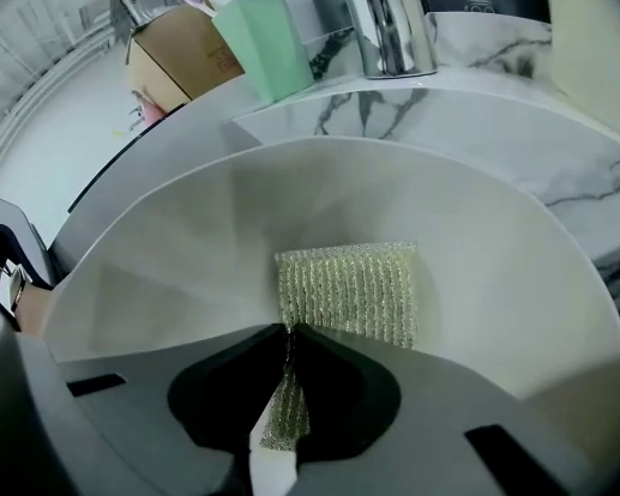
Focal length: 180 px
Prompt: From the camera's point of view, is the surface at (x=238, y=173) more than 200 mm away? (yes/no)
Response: No

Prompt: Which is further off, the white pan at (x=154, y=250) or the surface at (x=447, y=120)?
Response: From the camera's viewpoint, the farther of the white pan at (x=154, y=250) and the surface at (x=447, y=120) is the white pan at (x=154, y=250).

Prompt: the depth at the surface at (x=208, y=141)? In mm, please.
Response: The surface at (x=208, y=141) appears at a camera distance of 179 mm.

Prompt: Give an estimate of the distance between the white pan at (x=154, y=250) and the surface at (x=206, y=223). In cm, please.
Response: Going straight from the white pan at (x=154, y=250) to the surface at (x=206, y=223) covers 4.1 cm.

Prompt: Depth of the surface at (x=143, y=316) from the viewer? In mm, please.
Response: From where the picture was taken, the surface at (x=143, y=316) is about 95 mm away.

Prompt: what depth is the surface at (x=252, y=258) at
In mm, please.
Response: In camera coordinates, the surface at (x=252, y=258) has a depth of 131 mm.

